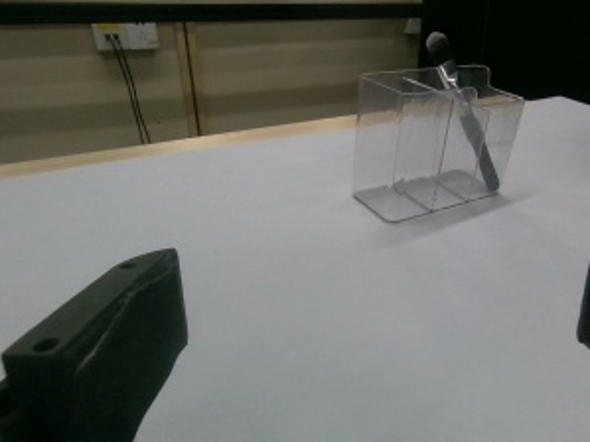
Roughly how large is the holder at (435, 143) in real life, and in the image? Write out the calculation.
True span ≈ 12.0 cm
Edges: (434, 212), (442, 66)
Apparent span = sqrt((442 - 434)^2 + (212 - 66)^2) = 146 px
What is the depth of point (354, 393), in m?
0.202
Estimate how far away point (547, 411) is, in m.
0.199
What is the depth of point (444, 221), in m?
0.341
